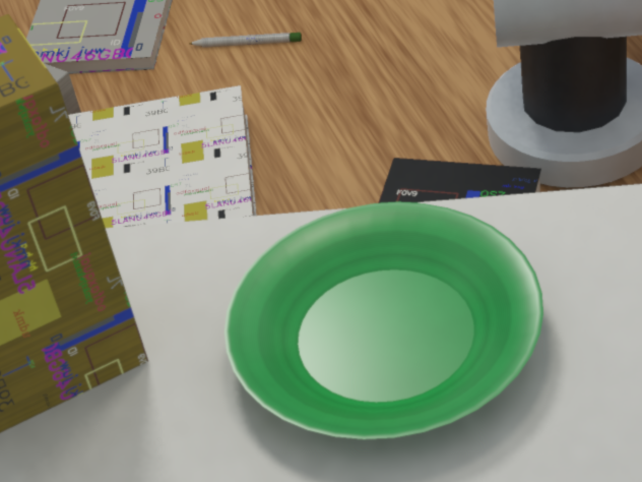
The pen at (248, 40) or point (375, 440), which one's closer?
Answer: point (375, 440)
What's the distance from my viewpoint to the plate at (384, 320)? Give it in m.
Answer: approx. 0.73 metres
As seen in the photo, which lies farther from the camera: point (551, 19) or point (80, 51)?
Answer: point (80, 51)
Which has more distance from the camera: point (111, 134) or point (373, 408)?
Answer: point (111, 134)
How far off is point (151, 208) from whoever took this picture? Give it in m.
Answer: approx. 1.22 metres
